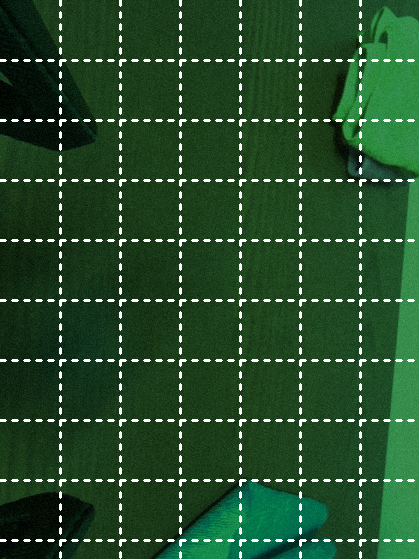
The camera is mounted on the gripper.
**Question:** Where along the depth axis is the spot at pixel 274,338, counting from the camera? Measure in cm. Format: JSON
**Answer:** {"result_cm": 35.6}

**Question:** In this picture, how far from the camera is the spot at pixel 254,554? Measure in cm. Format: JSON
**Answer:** {"result_cm": 33.8}

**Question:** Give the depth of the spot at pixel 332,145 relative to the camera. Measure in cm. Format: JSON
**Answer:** {"result_cm": 41.2}

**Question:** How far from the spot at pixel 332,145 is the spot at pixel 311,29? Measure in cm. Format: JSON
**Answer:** {"result_cm": 10.6}

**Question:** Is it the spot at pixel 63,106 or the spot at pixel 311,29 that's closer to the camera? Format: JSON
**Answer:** {"result": "spot at pixel 63,106"}

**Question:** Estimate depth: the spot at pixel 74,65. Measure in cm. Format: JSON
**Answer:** {"result_cm": 22.5}

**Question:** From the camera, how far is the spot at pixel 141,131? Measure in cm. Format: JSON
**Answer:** {"result_cm": 25.6}

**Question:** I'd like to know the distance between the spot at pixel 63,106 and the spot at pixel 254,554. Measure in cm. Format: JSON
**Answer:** {"result_cm": 40.2}

